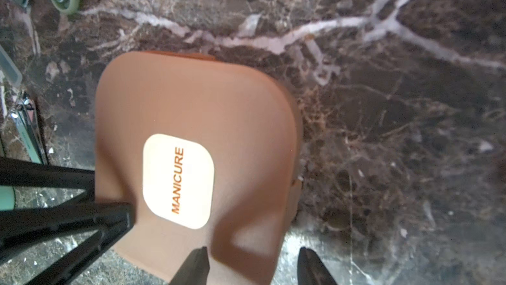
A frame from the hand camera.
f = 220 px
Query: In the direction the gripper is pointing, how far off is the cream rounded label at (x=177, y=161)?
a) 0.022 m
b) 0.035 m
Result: a
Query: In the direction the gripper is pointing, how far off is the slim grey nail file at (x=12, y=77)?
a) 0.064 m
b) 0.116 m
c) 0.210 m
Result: b
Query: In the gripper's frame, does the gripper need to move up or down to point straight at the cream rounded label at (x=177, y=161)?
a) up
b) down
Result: a
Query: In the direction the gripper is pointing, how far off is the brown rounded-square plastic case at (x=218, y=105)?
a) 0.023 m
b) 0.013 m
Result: a
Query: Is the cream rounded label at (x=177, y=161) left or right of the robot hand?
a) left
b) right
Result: a
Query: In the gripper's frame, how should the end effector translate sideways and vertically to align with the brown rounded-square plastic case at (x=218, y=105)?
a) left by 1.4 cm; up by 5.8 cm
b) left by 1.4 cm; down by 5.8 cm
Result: a
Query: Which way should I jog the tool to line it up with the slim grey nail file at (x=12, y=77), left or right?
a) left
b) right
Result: a
